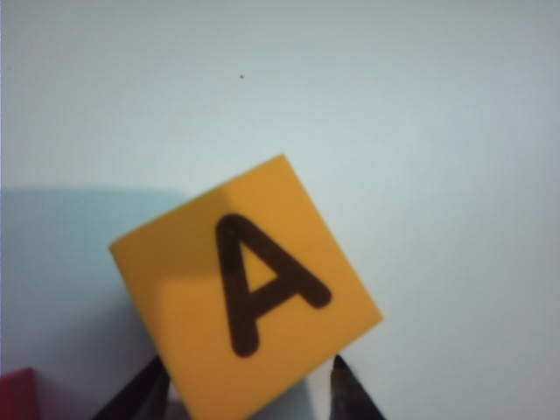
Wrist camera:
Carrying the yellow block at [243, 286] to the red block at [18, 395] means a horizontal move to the left in the frame.
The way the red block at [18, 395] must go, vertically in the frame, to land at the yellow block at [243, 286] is up.
